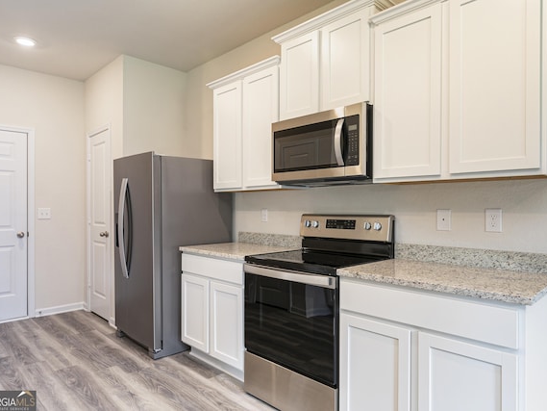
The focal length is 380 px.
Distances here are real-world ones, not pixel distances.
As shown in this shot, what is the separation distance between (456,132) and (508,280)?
69 cm

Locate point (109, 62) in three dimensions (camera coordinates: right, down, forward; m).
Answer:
(-1.73, -1.50, 4.01)

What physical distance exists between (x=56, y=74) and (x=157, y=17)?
2053mm

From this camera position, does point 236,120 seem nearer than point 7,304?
Yes

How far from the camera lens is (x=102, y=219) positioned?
420cm

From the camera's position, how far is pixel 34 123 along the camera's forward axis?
4277 millimetres

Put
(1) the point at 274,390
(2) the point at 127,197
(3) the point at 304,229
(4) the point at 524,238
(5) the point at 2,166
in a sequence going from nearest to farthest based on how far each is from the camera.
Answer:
(4) the point at 524,238 < (1) the point at 274,390 < (3) the point at 304,229 < (2) the point at 127,197 < (5) the point at 2,166

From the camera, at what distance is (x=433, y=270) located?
1837mm

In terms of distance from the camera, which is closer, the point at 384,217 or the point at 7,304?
the point at 384,217

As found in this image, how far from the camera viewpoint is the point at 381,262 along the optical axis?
2.14m

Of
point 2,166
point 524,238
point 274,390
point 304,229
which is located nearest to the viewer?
point 524,238

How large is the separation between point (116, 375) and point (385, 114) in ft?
8.38

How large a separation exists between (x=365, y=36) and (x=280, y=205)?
1.47m

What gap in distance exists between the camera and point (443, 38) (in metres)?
1.79

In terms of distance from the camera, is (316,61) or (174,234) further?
(174,234)

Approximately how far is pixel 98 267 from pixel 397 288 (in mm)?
3618

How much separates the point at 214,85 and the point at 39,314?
327 cm

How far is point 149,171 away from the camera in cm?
307

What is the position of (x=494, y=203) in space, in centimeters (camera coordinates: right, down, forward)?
(112, -1, 189)

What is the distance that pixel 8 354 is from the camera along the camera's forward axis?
3177 millimetres

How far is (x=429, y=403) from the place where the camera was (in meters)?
1.55

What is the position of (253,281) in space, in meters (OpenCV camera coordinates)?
(-0.13, 0.48, 2.41)

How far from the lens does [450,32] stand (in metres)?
1.76
